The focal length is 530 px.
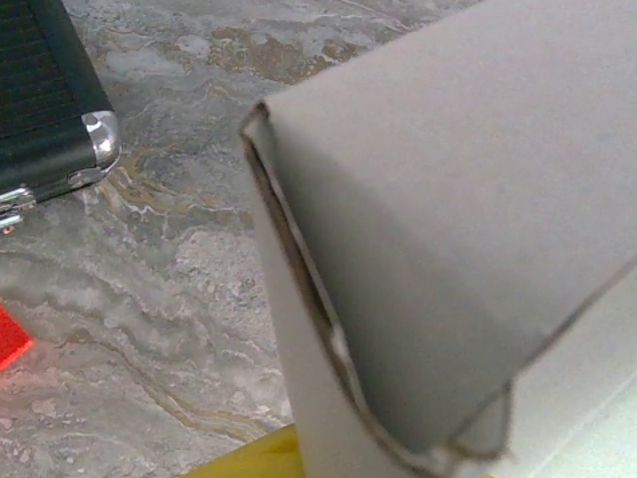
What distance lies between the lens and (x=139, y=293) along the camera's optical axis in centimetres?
25.8

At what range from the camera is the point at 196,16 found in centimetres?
29.6

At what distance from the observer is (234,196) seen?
287 millimetres

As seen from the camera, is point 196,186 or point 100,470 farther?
point 196,186

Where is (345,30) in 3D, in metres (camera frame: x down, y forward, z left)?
(-0.133, 0.338, -0.017)

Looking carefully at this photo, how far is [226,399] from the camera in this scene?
267mm

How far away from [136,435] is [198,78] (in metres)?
0.188

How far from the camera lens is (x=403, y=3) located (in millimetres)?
364

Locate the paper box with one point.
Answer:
(493, 178)

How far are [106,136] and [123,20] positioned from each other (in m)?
0.107

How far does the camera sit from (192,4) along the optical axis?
0.296 metres

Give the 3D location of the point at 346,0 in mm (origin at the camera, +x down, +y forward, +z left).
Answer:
(-154, 343, -18)

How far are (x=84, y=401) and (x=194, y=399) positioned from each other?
5.1 cm

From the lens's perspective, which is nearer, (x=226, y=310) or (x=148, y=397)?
(x=148, y=397)

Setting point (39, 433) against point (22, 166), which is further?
point (39, 433)

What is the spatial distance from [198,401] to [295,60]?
0.203 meters

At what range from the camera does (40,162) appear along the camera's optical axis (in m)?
0.193

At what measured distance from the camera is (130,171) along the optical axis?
0.872 feet
